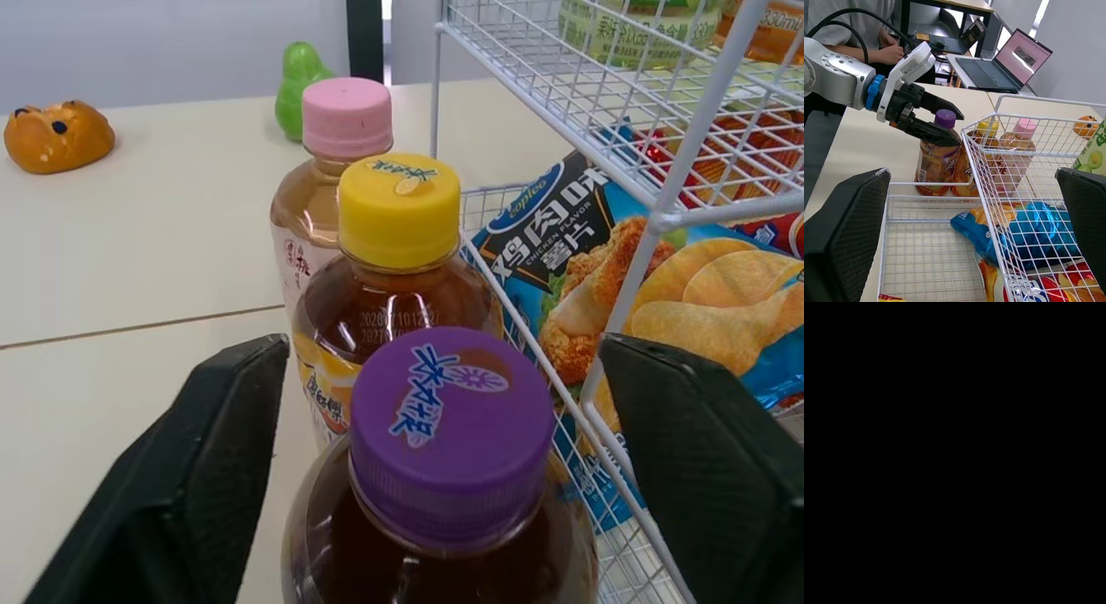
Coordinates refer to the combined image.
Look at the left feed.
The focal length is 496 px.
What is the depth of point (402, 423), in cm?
6.5
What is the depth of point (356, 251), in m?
0.119
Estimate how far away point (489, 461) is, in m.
0.060
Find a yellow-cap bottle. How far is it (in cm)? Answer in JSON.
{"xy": [399, 220], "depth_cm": 10.9}
